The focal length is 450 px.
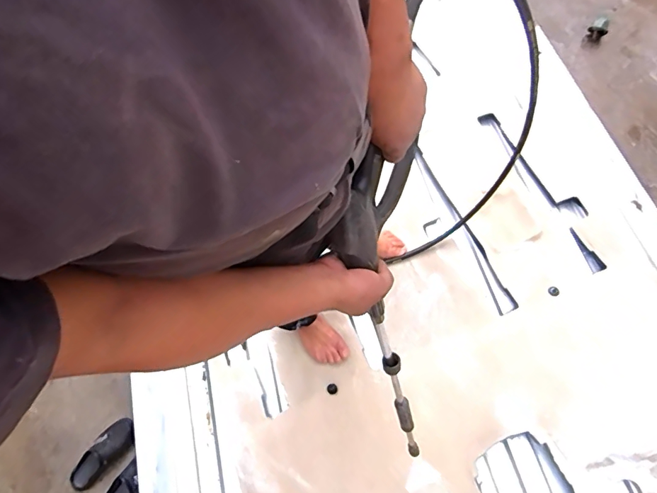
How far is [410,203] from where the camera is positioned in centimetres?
152.0

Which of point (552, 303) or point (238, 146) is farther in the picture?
point (552, 303)

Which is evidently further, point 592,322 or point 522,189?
point 522,189

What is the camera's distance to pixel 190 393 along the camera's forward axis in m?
1.370

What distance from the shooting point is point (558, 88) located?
172.3 centimetres

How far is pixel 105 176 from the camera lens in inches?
6.93

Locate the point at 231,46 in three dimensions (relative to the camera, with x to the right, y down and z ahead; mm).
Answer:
(-46, -95, 212)

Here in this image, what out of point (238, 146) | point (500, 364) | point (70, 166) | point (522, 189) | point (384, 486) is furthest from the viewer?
point (522, 189)

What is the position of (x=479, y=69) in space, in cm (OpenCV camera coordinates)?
(65.7, -77.1, 194.7)

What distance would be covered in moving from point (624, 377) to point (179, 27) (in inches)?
58.16

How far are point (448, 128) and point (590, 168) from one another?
51.5 centimetres

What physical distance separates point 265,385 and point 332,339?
0.243m

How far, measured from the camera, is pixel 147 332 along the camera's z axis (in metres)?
0.353

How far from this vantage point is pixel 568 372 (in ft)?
4.156

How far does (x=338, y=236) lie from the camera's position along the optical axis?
51.4 centimetres

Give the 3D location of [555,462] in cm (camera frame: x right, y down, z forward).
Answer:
(60.8, 57.8, 120.0)

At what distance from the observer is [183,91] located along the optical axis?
0.647ft

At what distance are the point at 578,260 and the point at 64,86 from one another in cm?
156.5

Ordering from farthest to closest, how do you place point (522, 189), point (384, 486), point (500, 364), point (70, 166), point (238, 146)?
1. point (522, 189)
2. point (500, 364)
3. point (384, 486)
4. point (238, 146)
5. point (70, 166)

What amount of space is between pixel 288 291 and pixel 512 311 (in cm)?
109.2

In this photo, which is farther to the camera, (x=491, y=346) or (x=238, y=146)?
(x=491, y=346)

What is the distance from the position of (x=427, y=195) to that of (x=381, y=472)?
0.869m

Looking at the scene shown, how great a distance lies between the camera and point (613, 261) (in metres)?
1.423
